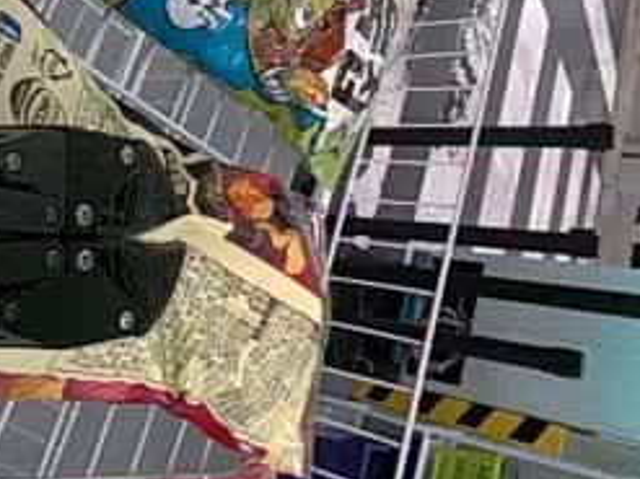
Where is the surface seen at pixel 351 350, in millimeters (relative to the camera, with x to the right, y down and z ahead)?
(127, 440, 2228)

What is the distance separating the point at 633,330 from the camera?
1.747 meters

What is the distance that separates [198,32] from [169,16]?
0.53 inches

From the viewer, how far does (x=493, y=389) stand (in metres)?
1.941

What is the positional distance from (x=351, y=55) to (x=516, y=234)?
1348mm

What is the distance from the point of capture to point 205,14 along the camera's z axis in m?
0.234

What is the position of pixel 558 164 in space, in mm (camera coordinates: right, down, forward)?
(1864, -588, 4234)

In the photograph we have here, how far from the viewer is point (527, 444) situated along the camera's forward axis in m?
1.733

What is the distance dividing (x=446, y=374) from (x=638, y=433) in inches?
25.99

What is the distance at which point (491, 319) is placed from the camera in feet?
6.635

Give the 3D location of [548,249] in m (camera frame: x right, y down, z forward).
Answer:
(0.612, 0.028, 1.460)

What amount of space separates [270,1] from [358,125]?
10.0 cm

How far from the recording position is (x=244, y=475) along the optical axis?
0.302 m

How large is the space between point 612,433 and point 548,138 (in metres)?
0.956

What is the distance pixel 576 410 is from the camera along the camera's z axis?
176.7 centimetres

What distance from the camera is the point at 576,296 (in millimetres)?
1130

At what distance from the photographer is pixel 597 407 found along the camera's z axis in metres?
1.738

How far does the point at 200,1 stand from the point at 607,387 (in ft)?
6.192
